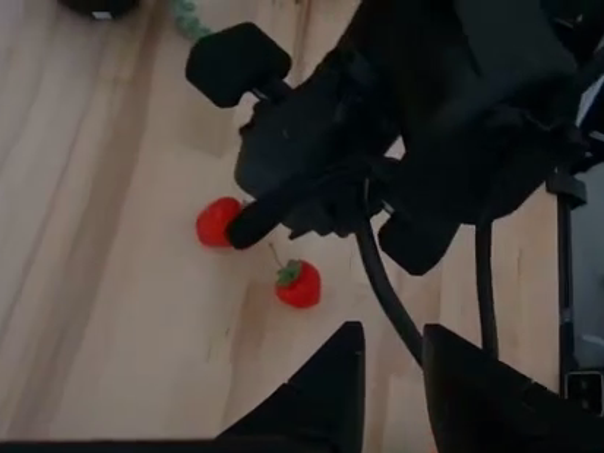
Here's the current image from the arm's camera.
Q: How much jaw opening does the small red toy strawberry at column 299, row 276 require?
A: Approx. 1.4 inches.
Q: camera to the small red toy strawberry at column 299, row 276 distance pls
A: Approx. 15.2 inches.
